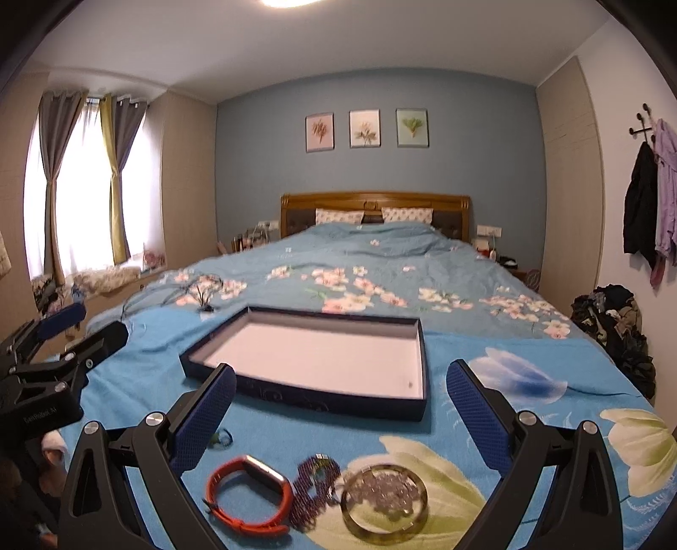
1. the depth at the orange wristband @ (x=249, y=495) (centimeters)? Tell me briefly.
Measured from the camera, the orange wristband @ (x=249, y=495) is 15 cm away.
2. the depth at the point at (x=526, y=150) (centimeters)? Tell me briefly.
Measured from the camera, the point at (x=526, y=150) is 173 cm away.
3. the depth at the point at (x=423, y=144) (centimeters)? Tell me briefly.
Measured from the camera, the point at (x=423, y=144) is 202 cm away.
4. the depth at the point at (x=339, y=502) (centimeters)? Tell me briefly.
Measured from the camera, the point at (x=339, y=502) is 15 cm away.
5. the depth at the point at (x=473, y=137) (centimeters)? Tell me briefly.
Measured from the camera, the point at (x=473, y=137) is 186 cm away.
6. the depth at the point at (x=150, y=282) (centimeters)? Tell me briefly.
Measured from the camera, the point at (x=150, y=282) is 197 cm away.
